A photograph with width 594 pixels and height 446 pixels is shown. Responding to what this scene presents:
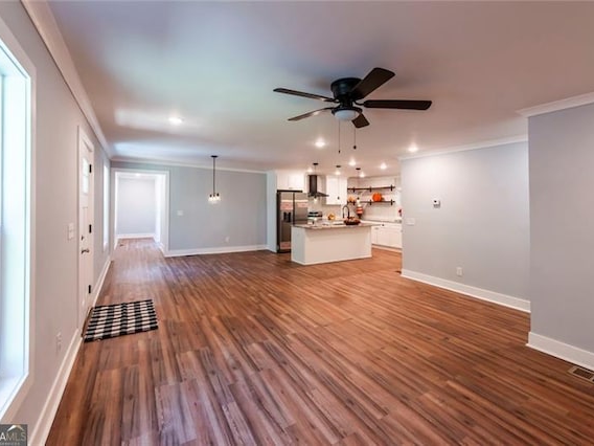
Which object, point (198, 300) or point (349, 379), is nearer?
point (349, 379)

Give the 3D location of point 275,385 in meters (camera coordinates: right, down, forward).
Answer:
(-0.17, 1.26, 2.18)

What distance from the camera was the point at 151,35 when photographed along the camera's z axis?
1791mm

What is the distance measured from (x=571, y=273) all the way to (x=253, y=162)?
19.9 feet

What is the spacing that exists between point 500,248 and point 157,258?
289 inches

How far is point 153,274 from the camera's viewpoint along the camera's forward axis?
558cm

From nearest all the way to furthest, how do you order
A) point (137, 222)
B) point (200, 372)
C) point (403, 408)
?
1. point (403, 408)
2. point (200, 372)
3. point (137, 222)

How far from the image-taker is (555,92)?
8.37 ft

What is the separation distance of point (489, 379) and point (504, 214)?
2720mm

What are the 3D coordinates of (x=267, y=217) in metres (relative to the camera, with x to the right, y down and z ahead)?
(-0.93, -0.18, 8.72)

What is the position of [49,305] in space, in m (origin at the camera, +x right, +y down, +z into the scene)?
(-1.63, 0.54, 1.85)

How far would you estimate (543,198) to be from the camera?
2902mm

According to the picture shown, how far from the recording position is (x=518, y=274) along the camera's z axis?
4.00 m

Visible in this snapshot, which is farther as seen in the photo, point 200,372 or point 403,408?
point 200,372

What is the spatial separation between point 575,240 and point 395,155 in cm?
336

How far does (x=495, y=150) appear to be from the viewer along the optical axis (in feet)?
13.8

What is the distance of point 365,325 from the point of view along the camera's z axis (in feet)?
10.9

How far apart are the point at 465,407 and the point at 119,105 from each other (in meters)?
4.22

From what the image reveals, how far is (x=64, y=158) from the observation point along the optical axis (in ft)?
7.29

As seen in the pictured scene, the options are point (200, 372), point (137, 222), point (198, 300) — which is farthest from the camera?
point (137, 222)

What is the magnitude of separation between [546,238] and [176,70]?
12.7 ft

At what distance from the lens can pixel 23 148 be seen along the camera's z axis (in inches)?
55.6
